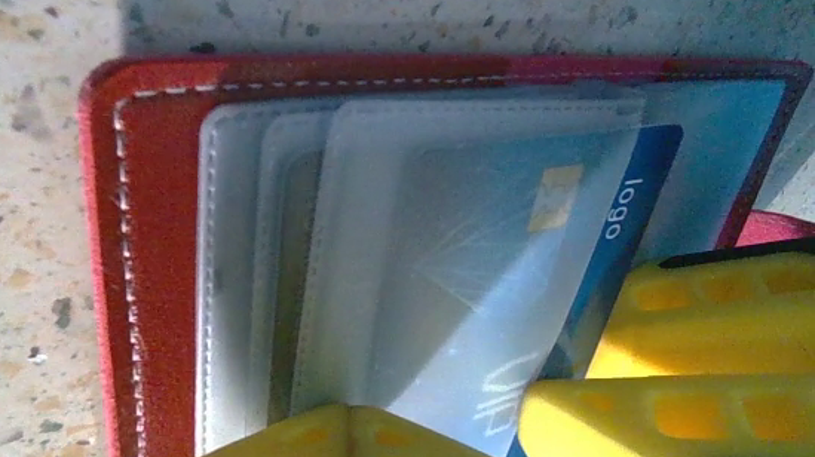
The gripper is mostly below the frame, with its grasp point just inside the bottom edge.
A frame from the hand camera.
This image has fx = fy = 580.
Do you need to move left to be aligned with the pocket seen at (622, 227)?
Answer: no
